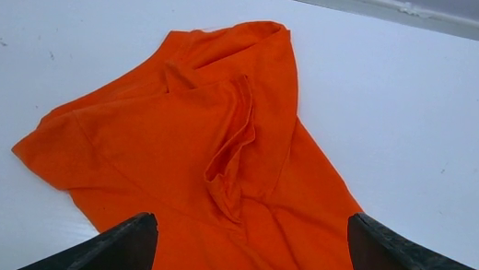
**Question:** Distance from the jaw tips to the orange cloth at (195, 140) along the approach axis?
**Answer:** It's 18.9 centimetres.

**Question:** How far left/right must the TCP travel to sit in line with the orange cloth at (195, 140)?
**Answer:** Best guess: 6.8 centimetres left.

